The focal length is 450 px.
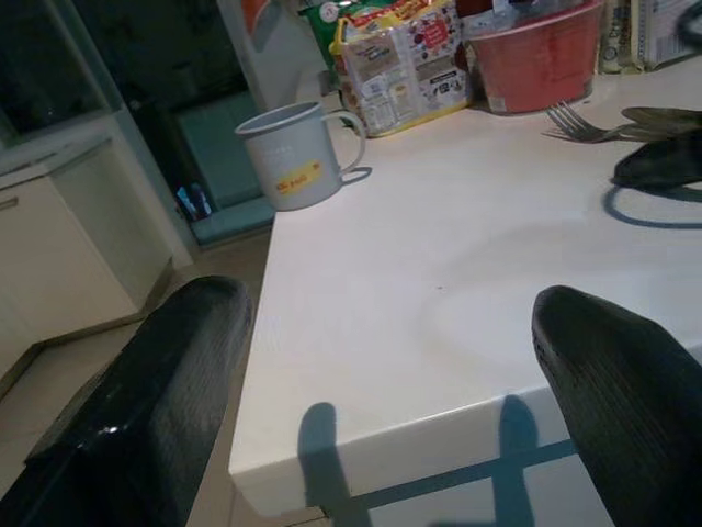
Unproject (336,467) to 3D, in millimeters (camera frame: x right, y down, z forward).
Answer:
(-8, 79, 171)

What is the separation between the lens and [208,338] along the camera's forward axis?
7.7 cm

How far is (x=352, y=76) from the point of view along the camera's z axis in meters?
0.495

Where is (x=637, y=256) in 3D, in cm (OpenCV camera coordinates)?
(13.1, -0.3, 20.8)

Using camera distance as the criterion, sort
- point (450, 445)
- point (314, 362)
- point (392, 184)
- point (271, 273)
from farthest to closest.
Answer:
1. point (392, 184)
2. point (271, 273)
3. point (314, 362)
4. point (450, 445)

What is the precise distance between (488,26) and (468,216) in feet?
1.039

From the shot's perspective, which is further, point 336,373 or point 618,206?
point 618,206

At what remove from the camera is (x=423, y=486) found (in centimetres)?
20.3

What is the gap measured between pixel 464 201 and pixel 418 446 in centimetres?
19.2

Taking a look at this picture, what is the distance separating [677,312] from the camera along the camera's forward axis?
17.2 cm

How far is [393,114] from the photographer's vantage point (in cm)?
51.9

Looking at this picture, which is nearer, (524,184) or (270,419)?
(270,419)

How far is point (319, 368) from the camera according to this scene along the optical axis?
20.6 cm

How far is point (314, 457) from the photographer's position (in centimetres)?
16.8

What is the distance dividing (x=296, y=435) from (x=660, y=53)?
0.494 metres

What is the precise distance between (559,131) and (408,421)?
12.34 inches

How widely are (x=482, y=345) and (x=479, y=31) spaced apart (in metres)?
0.435

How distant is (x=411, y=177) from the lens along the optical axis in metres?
0.390

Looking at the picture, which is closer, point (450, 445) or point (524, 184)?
point (450, 445)

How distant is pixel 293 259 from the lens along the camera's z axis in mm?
319

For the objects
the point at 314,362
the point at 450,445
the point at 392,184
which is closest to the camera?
the point at 450,445

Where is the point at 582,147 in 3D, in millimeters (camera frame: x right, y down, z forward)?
(169, -86, 334)

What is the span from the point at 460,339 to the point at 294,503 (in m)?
0.096
